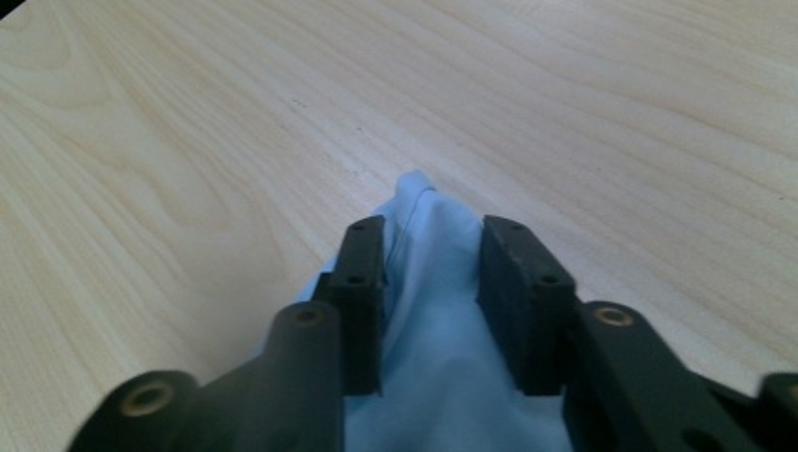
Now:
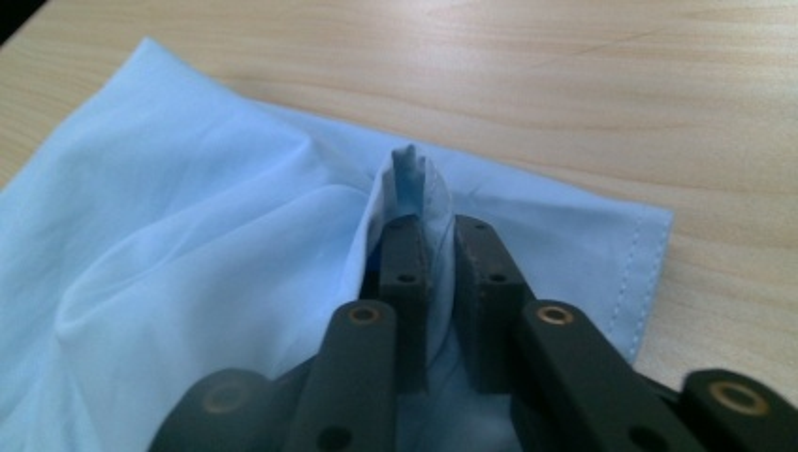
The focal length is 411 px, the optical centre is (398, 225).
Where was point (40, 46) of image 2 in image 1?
out of view
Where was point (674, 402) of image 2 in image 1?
on the gripper
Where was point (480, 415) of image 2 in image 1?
moved
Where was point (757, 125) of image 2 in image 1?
out of view
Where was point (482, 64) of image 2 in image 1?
out of view
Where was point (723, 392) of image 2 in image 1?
on the gripper
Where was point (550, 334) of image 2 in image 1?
on the gripper
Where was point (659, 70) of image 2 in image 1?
out of view
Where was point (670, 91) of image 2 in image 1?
out of view
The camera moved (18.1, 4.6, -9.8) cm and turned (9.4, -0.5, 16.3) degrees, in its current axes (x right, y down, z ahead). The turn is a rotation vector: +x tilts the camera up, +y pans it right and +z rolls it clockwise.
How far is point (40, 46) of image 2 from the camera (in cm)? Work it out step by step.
In image 1: out of view, so can't triangulate
Estimated depth ≈ 33.5 cm
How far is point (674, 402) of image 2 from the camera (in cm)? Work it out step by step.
In image 1: it moves with the camera, so can't triangulate
Estimated depth ≈ 5.5 cm
